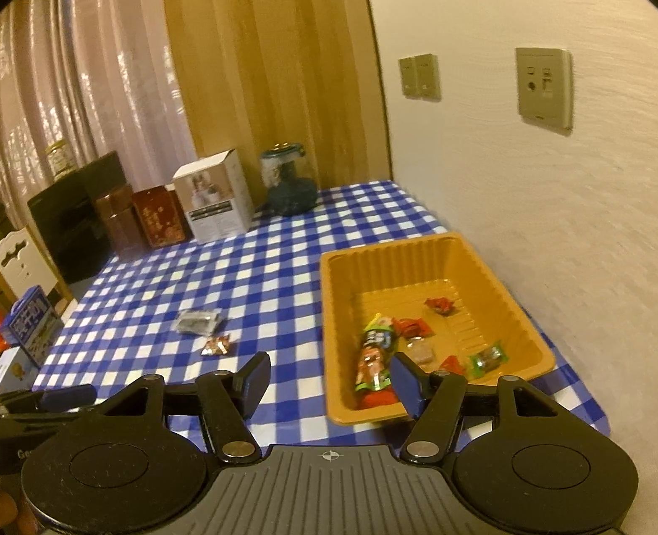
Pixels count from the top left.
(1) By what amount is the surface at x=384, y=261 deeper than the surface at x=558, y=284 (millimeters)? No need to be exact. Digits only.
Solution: 152
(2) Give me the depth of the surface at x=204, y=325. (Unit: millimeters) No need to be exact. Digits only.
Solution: 442
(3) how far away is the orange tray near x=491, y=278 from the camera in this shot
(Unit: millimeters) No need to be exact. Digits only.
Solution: 345
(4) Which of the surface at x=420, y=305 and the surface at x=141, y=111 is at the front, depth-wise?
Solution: surface at x=420, y=305
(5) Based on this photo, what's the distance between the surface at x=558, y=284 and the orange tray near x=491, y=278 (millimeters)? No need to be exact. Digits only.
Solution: 88
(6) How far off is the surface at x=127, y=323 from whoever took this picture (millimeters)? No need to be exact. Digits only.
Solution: 504
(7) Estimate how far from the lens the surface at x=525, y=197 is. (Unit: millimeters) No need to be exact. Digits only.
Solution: 335
